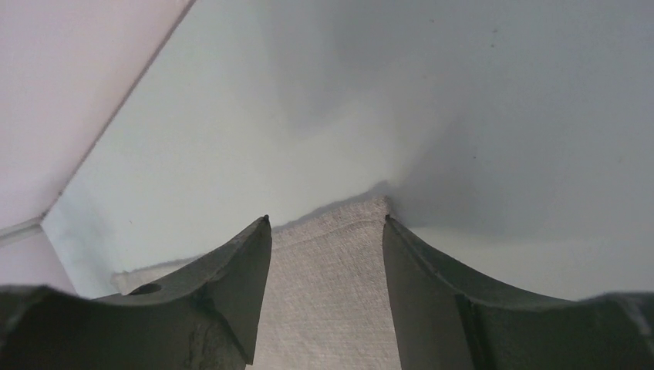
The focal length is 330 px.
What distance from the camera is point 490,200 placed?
12.4 cm

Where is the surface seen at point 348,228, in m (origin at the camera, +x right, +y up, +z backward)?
(0.010, -0.022, -0.172)

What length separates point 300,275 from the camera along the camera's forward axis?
0.690 feet

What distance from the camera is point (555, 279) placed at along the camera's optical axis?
0.391 ft

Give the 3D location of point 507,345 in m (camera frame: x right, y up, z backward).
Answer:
(0.029, -0.026, -0.054)

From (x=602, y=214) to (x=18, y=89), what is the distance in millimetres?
312

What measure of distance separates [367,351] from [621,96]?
0.173 metres

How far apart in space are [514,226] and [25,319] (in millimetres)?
132

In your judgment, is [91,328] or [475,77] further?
[475,77]

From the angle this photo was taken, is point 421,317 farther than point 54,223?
No

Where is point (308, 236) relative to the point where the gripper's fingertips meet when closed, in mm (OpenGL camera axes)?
(-11, -13, -43)

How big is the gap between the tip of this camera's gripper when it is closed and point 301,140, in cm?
4.6

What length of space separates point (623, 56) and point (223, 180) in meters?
0.207

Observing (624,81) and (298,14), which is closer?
(624,81)

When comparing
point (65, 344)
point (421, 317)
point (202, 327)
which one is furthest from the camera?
point (421, 317)

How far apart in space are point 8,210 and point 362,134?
2.148 feet

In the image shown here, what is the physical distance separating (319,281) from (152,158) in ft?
0.595

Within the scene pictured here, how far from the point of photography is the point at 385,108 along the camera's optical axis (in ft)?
0.448

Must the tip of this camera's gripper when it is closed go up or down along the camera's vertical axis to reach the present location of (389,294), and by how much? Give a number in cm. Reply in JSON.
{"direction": "down", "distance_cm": 3.9}

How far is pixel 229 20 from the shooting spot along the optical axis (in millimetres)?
171

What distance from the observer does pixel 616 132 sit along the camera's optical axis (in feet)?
0.312

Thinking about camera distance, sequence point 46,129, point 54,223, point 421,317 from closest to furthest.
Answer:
point 421,317, point 46,129, point 54,223

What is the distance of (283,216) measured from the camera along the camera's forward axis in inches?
7.90

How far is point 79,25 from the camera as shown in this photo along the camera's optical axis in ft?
0.576

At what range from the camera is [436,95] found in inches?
4.81

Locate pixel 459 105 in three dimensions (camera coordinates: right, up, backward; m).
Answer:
(0.046, 0.029, -0.119)

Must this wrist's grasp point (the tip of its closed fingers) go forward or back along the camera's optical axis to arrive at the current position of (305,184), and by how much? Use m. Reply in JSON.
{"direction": "forward", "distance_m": 0.030}
